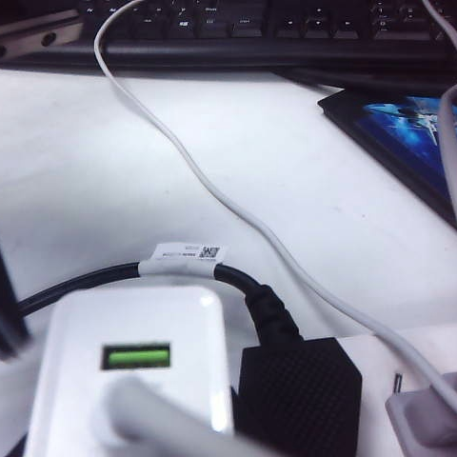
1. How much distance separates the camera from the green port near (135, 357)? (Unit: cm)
7.8 cm
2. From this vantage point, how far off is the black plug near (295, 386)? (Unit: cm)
12.4 cm
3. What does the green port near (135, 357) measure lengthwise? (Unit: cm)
1.2 cm
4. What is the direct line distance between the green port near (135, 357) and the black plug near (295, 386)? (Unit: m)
0.065 m
